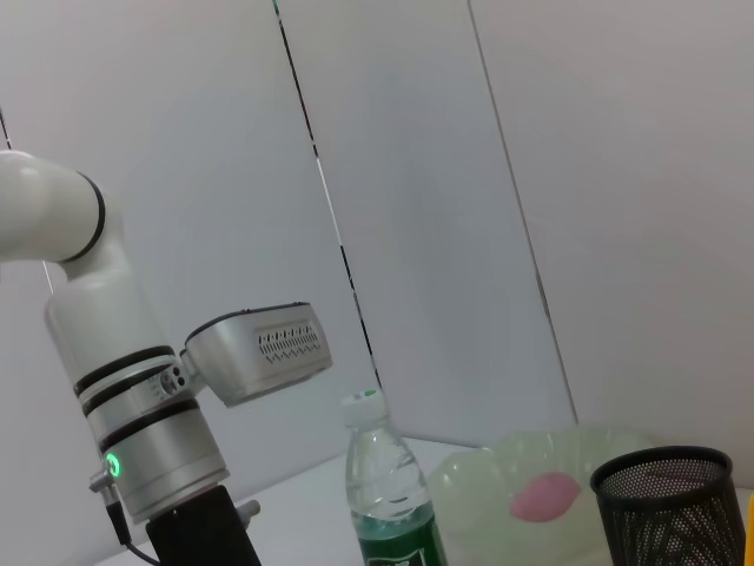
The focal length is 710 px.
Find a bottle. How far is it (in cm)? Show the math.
Location: (385, 484)
Endpoints: (346, 493), (422, 474)
Apparent size = sqrt((422 - 346)^2 + (493 - 474)^2) = 78 px
True size: about 5.7 cm
Depth = focal length * true size / apparent size = 710 * 5.7 / 78 = 51.9 cm
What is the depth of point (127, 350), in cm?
43.8
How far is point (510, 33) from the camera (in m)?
0.699
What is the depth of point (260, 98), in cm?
103.8
